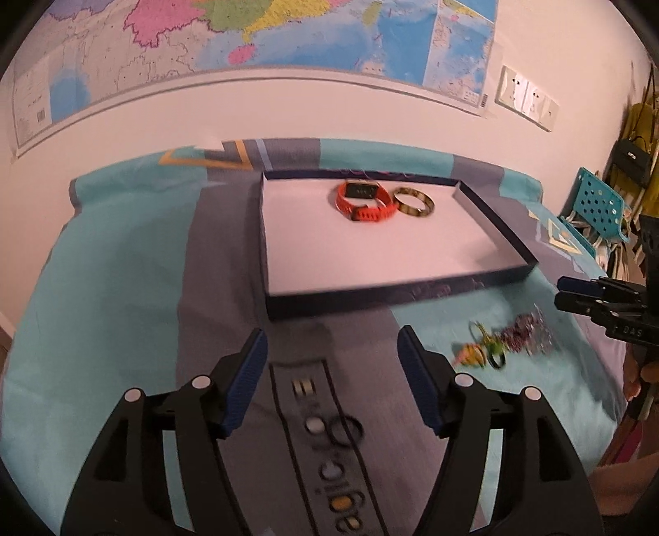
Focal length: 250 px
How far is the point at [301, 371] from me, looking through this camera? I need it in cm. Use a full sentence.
From the lens, the point at [301, 371] is about 15.4cm away.
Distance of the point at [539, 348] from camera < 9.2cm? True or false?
False.
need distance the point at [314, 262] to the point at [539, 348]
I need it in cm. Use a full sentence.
Taking depth into account, the point at [314, 262] and the point at [539, 348] are 24.2cm apart.
